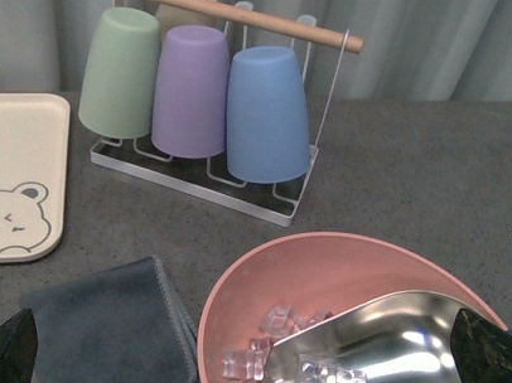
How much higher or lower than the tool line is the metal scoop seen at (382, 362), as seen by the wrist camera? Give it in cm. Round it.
down by 18 cm
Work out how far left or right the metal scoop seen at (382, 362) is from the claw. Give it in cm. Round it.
right by 11 cm
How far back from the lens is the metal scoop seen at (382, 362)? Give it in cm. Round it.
32 cm
